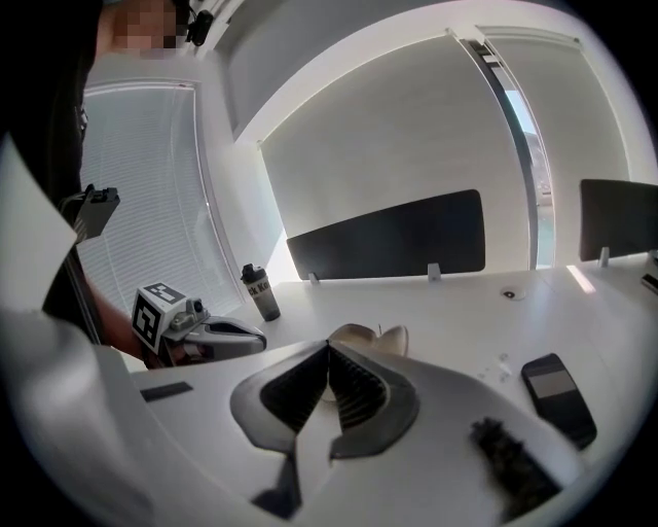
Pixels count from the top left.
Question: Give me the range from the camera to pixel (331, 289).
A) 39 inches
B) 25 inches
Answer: B)

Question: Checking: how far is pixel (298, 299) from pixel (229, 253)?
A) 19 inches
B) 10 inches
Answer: A)

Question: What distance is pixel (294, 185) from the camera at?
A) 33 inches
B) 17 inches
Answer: A)

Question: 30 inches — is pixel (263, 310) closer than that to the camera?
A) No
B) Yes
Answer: B)

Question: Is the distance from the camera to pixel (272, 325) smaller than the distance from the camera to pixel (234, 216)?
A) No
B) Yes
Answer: B)

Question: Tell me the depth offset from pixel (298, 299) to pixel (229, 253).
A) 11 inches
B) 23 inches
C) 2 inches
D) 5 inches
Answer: D)

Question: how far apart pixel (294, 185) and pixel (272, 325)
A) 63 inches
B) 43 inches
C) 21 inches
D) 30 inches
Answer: D)

